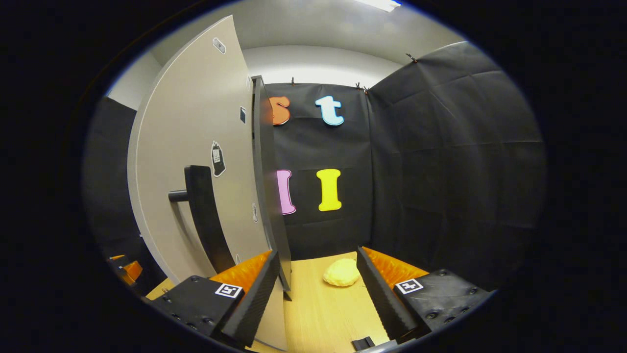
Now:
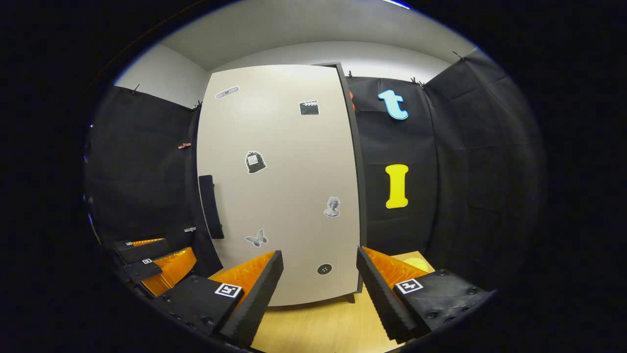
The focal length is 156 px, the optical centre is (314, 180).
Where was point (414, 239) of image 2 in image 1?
[355, 240]
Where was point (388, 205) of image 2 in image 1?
[321, 208]
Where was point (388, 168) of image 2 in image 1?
[319, 173]
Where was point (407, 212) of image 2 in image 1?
[343, 214]
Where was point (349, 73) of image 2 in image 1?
[291, 80]
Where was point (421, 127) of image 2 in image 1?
[357, 132]
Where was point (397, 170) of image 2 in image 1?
[328, 174]
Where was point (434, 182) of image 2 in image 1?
[370, 185]
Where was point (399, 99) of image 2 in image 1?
[337, 105]
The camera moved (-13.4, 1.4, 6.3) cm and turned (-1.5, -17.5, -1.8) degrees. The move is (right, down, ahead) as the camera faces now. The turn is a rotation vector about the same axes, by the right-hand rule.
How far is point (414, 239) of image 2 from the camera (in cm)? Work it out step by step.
In image 1: (355, 240)
Lens distortion: too large to triangulate
Depth ≈ 92.7 cm
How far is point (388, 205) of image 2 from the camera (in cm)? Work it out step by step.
In image 1: (321, 208)
Lens distortion: too large to triangulate
Depth ≈ 96.6 cm
